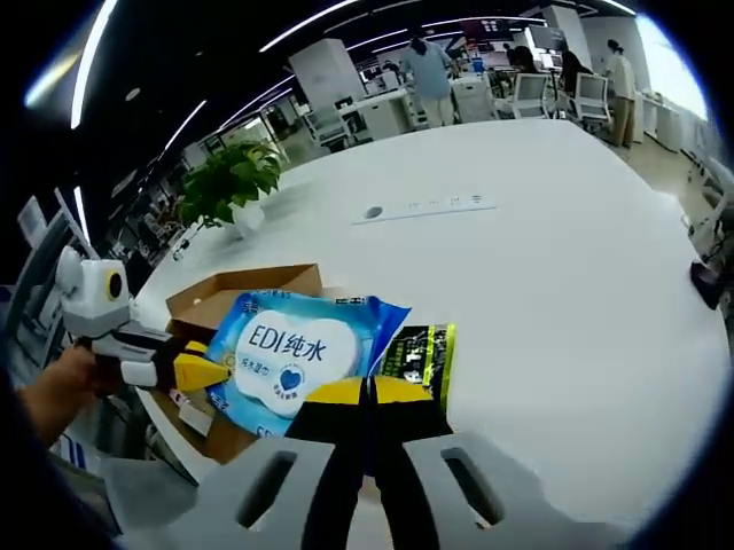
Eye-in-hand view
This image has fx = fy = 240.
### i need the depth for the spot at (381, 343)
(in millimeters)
Approx. 133 mm.

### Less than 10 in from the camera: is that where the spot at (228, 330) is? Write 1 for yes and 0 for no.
1

